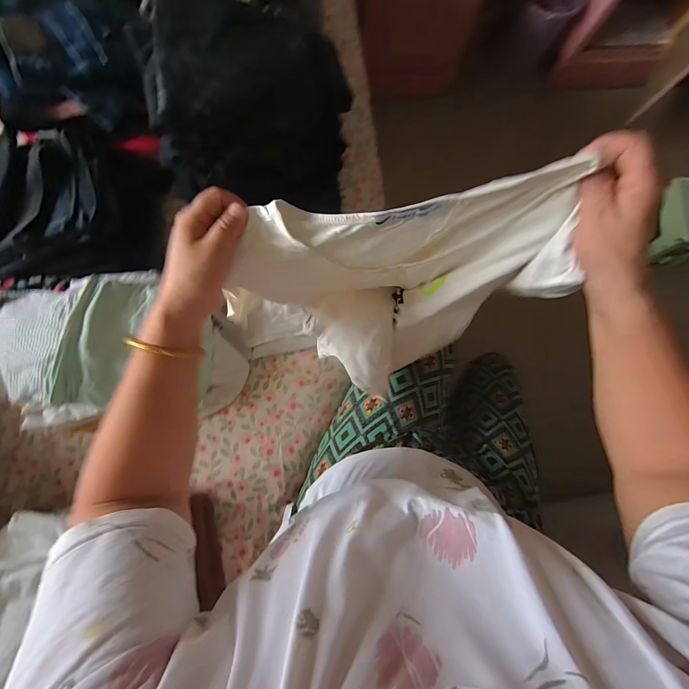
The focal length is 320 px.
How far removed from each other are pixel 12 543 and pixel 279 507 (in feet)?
1.143

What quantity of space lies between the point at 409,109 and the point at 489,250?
997 millimetres

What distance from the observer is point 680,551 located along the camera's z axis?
0.718 ft

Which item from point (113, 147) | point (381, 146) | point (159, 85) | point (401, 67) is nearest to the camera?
point (159, 85)

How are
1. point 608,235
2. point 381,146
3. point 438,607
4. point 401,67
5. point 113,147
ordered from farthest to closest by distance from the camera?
point 381,146, point 401,67, point 113,147, point 608,235, point 438,607

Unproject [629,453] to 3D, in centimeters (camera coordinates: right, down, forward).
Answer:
(26.4, 10.2, 29.6)

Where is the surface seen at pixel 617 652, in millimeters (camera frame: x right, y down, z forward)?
(148, 166, 172)

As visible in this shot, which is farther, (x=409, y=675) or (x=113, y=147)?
(x=113, y=147)

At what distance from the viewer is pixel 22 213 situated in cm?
48.1

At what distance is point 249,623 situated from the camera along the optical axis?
0.653 ft

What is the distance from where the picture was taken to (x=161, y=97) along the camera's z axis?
0.419 m

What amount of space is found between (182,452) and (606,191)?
0.438 meters

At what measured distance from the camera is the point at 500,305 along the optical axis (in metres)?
1.075

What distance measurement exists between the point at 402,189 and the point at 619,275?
1.091 metres

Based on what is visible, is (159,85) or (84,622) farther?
(159,85)

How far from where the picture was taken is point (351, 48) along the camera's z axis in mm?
709

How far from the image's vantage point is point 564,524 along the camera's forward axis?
1.029 metres

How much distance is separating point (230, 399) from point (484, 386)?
1.615 ft

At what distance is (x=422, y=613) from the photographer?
0.213 meters

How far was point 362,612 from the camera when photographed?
20.2 centimetres

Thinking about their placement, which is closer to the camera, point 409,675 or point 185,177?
point 409,675

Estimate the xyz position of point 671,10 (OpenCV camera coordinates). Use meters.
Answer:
(1.049, -1.070, 1.024)

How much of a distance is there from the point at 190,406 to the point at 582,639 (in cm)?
33.5
